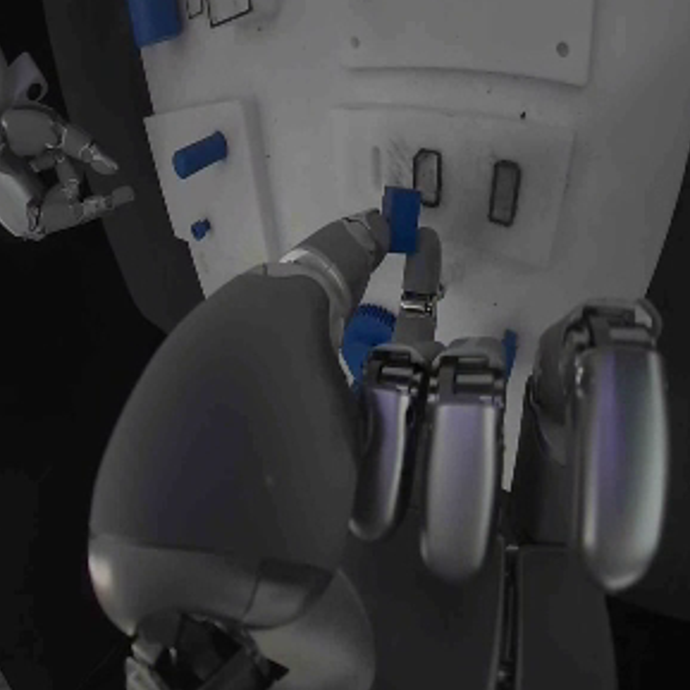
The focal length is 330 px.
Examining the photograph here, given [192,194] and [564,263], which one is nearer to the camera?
[564,263]

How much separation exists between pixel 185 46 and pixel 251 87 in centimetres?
7.6

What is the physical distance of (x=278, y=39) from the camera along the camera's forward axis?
14.6cm

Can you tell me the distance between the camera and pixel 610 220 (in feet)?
0.35

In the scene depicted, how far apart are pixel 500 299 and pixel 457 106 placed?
8.2cm

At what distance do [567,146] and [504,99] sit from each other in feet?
0.10

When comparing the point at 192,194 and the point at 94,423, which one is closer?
the point at 192,194

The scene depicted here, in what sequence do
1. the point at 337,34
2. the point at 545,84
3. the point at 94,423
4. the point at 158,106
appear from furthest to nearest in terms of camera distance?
1. the point at 94,423
2. the point at 158,106
3. the point at 337,34
4. the point at 545,84

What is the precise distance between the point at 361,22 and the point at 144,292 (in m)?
0.52

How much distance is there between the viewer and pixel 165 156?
23.7cm

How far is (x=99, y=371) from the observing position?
58.4 cm

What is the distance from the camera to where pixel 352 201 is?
170mm

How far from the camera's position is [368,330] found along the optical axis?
0.21 meters

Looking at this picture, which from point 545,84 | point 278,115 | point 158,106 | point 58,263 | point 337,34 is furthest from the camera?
point 58,263

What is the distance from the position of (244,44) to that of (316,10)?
2.27 inches

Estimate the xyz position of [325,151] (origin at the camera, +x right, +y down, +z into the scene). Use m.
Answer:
(-0.011, -0.089, 0.171)

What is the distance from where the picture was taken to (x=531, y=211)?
121 mm

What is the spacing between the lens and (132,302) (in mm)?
567

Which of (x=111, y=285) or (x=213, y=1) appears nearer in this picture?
(x=213, y=1)

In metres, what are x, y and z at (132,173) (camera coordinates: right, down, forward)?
(-0.265, -0.167, 0.324)

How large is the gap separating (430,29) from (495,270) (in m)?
0.10

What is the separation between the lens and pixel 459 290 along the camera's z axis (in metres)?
0.17

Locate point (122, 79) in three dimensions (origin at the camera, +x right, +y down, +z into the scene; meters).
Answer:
(-0.238, -0.223, 0.246)
